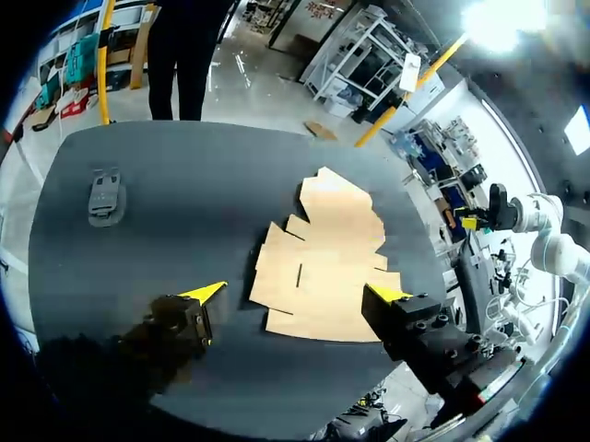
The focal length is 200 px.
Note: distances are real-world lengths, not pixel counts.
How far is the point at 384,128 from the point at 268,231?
4.247 m

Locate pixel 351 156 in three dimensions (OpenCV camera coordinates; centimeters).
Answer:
(18.7, -20.5, 62.3)

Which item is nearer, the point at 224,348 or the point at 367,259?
the point at 224,348

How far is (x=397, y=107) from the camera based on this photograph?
874mm

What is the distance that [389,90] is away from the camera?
2.723m

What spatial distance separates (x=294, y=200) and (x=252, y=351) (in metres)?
0.293

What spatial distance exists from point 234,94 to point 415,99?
11.377 feet

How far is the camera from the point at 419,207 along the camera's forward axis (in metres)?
2.723

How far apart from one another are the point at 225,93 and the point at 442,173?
7.756 ft

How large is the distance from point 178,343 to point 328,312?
0.309 m

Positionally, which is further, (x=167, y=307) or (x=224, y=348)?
(x=224, y=348)

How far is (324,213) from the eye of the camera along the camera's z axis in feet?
1.378

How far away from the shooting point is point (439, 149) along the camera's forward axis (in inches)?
127.12

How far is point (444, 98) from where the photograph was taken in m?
2.792

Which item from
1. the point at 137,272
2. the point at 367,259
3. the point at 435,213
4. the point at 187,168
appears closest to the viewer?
the point at 137,272

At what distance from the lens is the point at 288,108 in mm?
2140

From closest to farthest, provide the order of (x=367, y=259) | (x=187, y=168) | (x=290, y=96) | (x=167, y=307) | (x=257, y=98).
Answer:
1. (x=167, y=307)
2. (x=187, y=168)
3. (x=367, y=259)
4. (x=257, y=98)
5. (x=290, y=96)

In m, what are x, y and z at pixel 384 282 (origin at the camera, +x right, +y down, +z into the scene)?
(0.209, 0.157, 0.410)

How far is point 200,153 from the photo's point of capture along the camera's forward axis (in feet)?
1.114

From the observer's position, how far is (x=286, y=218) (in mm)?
368

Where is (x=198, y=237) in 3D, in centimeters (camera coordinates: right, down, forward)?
(-15.0, 3.2, 27.0)

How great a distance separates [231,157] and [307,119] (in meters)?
2.158

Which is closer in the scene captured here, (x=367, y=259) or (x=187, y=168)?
(x=187, y=168)
